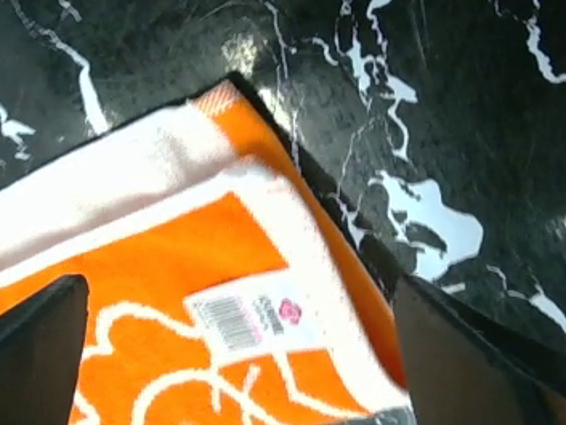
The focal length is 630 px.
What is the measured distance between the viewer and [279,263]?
204 millimetres

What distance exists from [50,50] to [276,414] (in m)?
0.157

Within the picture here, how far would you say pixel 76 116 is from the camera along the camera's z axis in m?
0.210

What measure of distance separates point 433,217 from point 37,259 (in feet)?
0.484

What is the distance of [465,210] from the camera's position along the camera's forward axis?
0.629ft

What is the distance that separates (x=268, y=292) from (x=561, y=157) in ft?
0.323

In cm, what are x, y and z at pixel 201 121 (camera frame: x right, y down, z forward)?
(-2.5, -2.8, 19.3)

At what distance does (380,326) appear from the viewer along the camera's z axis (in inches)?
8.53

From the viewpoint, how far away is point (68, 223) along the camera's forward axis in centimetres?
22.9

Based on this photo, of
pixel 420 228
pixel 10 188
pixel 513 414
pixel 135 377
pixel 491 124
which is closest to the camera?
pixel 513 414

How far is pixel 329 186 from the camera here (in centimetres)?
20.0

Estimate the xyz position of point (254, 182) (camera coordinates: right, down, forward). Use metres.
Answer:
(-0.009, -0.009, 0.189)

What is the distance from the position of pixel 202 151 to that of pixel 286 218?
3.3 cm

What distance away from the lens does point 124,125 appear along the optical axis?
0.678 feet

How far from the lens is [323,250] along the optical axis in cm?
19.7

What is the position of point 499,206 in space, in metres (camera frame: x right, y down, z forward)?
(0.063, -0.002, 0.188)

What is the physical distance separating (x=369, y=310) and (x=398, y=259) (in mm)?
21

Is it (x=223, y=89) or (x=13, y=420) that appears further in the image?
(x=223, y=89)

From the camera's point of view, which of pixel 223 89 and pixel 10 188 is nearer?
pixel 223 89

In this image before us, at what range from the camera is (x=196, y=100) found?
19.1 centimetres

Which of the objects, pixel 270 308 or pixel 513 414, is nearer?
pixel 513 414

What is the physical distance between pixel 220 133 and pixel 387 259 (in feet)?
0.224

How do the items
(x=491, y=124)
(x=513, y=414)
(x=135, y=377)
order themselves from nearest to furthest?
(x=513, y=414) < (x=491, y=124) < (x=135, y=377)
